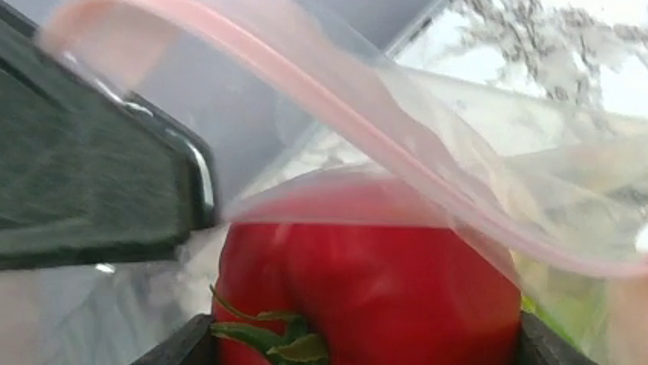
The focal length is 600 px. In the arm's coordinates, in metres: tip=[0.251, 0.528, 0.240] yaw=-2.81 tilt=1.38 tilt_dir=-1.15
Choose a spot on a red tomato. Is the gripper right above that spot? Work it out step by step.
Red tomato: at (414, 315)
Where the gripper would land: (371, 329)
Gap right in the picture: about 0.023 m
Gap up in the picture: about -0.009 m, ignoring height (the point only appears above the landing spot because of the viewpoint)
Picture right, in the arm's axes = (cos(yaw), sin(yaw)) = (cos(-2.81), sin(-2.81)) = (-0.946, -0.326)
Picture up, in the arm's axes = (-sin(yaw), cos(yaw)) = (0.326, -0.946)
Move = gap right * picture right + gap up * picture up = 0.023 * (-0.946, -0.326) + (-0.009) * (0.326, -0.946) = (-0.025, 0.001) m
Goal = tip + move = (0.251, 0.528) + (-0.025, 0.001) = (0.226, 0.529) m
Distance to move = sqrt((-0.025)^2 + 0.001^2) = 0.025 m
Lined up (within 0.02 m)? 0.025 >= 0.02, so no
